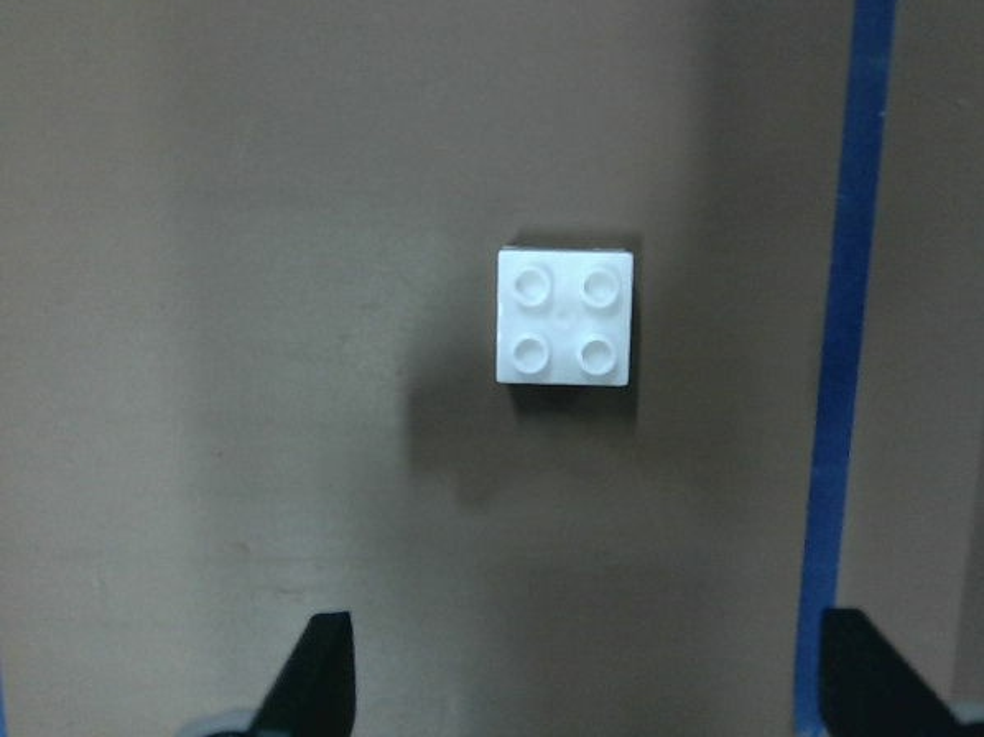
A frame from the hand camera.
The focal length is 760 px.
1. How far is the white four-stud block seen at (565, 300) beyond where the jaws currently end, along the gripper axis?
23 mm
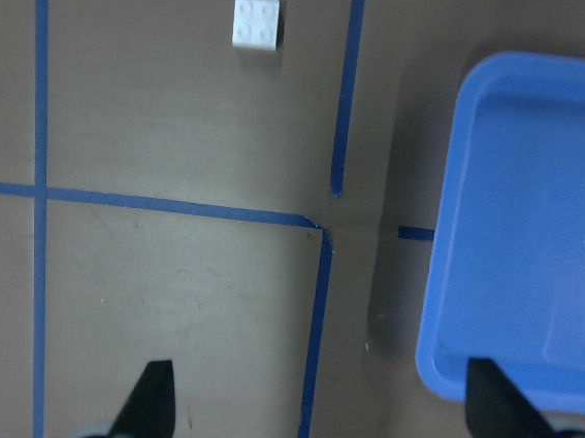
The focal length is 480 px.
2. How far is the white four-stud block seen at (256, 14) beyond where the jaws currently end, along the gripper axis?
218 mm
